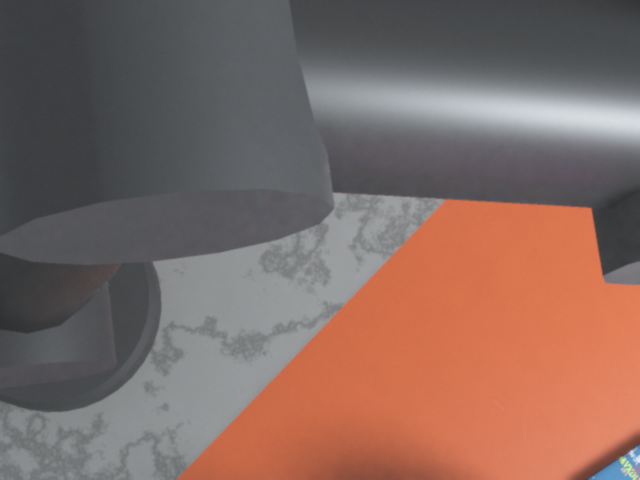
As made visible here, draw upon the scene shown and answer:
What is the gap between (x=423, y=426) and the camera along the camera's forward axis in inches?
35.47

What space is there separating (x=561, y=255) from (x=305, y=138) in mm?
527

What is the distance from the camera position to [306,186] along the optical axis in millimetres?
414

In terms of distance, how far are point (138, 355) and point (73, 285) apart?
0.270m

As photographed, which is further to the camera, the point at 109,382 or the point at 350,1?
the point at 109,382

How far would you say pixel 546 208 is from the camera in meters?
0.925

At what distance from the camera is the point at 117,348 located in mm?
876

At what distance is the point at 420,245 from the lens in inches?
36.27

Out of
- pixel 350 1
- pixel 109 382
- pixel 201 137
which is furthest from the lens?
pixel 109 382

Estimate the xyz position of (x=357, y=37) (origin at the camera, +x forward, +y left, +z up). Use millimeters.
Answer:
(433, -11, 61)

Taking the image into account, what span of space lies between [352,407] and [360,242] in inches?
4.16

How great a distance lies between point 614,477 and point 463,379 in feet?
0.361

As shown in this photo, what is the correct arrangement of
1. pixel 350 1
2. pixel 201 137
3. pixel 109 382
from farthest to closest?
pixel 109 382, pixel 350 1, pixel 201 137

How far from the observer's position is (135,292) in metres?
0.882

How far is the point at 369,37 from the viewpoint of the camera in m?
0.434

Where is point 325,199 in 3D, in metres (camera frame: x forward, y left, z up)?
(0.428, -0.002, 0.012)

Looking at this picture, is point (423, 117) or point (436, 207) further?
point (436, 207)

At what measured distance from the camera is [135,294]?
0.882 meters

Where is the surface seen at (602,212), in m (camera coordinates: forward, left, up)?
(0.511, -0.101, 0.010)

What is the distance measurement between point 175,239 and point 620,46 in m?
0.157

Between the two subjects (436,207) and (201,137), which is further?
(436,207)

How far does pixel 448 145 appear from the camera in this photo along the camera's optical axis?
17.80 inches

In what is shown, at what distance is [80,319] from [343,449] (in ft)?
0.723
